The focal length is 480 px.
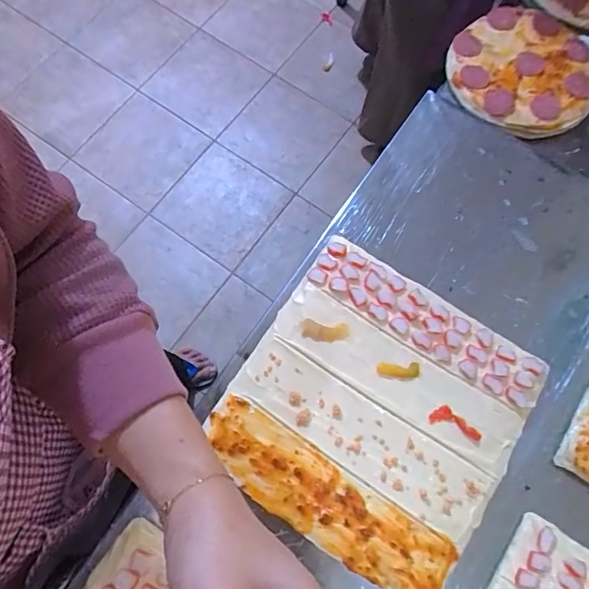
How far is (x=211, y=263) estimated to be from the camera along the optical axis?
4.466 feet

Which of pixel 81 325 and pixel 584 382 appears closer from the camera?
pixel 81 325

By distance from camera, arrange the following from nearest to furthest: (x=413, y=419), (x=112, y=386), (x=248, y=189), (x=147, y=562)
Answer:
1. (x=112, y=386)
2. (x=147, y=562)
3. (x=413, y=419)
4. (x=248, y=189)

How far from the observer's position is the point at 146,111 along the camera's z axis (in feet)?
5.20

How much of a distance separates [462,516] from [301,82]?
55.56 inches

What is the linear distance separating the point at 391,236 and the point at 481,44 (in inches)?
13.83

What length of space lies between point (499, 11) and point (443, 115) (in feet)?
0.86

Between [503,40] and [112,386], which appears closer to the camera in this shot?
[112,386]

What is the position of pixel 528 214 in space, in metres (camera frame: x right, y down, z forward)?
(0.255, -0.087, 0.521)

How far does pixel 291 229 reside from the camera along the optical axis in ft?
4.49

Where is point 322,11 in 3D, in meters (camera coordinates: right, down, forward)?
(0.100, -1.011, 1.719)

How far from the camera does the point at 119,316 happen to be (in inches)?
11.19

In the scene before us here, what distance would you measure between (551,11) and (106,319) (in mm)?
788

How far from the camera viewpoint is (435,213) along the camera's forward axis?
1.708 ft

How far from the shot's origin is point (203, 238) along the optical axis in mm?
1378

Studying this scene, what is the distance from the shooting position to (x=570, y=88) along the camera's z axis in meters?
0.63

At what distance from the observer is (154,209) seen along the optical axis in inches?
56.17

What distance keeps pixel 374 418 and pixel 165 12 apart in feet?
6.00

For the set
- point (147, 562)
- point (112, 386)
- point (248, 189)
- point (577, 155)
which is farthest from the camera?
point (248, 189)

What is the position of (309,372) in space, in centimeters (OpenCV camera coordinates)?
(1.5, 7.4, 45.5)

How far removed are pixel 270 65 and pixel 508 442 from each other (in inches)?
57.00

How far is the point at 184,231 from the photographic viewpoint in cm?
138.6

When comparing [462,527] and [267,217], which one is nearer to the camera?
[462,527]
